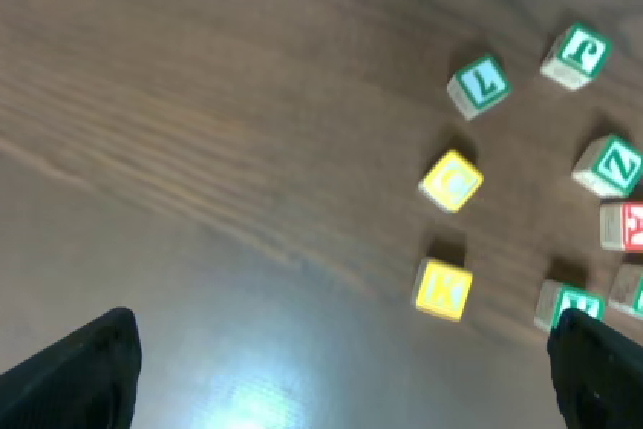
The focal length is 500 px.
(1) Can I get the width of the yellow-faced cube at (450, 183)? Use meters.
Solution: about 0.034 meters
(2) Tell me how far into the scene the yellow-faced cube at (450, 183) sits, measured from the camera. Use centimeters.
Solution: about 32.8 centimeters
